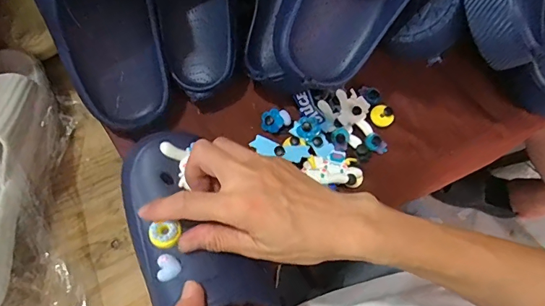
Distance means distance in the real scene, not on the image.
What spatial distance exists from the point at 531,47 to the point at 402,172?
0.172 m

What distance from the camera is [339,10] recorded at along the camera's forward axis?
14.67 inches

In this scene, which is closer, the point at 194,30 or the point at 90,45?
the point at 90,45

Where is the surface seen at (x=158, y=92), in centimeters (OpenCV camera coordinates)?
(-11.6, -6.1, 41.7)

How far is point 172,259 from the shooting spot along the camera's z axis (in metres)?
0.296

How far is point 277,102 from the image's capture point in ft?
1.493

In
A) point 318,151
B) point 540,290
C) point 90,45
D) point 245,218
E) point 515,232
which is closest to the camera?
point 245,218

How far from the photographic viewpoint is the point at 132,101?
41.3 cm

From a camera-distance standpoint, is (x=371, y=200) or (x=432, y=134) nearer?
(x=371, y=200)

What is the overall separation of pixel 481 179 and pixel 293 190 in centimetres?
86.9

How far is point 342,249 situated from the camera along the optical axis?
11.16 inches

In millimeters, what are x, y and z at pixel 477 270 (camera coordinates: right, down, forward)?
(153, 88, 307)

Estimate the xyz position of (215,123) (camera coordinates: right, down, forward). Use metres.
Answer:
(-0.062, -0.033, 0.449)

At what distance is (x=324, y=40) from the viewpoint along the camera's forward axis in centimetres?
37.3

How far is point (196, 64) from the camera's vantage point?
0.436 metres

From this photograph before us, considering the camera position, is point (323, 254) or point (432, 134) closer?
point (323, 254)

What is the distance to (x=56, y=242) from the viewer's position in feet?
1.286

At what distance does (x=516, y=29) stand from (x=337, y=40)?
0.475ft

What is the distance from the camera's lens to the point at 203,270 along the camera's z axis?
30.3 centimetres

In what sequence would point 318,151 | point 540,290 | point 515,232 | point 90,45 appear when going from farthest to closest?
point 515,232, point 318,151, point 90,45, point 540,290

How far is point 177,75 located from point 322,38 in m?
0.160

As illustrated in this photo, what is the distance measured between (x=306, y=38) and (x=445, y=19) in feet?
0.402

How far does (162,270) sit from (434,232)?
0.662ft
